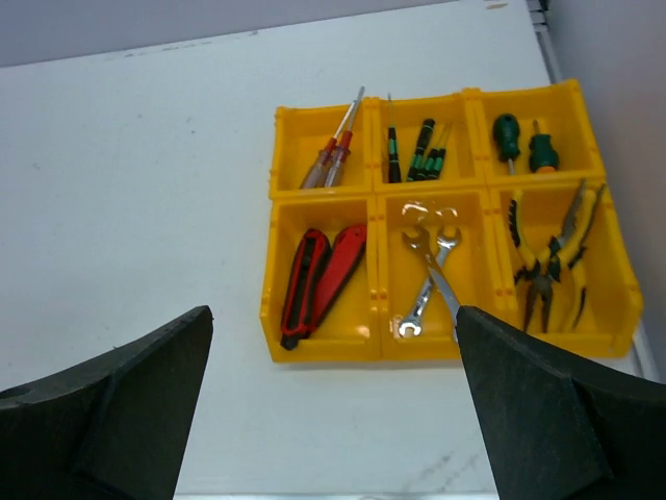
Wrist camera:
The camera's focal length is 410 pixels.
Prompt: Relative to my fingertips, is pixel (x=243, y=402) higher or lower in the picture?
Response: Lower

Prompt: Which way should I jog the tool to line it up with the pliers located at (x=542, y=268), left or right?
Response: right

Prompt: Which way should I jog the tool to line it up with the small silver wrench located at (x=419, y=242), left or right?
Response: right

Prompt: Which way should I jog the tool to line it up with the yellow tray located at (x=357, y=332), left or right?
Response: right

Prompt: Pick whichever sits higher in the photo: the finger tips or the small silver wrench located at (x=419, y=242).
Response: The small silver wrench located at (x=419, y=242)

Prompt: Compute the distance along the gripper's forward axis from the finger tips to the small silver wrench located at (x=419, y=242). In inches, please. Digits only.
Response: 10.1

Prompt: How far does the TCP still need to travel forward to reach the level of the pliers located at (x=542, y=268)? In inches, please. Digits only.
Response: 7.5

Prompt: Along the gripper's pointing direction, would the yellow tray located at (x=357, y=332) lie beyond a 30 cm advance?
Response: No

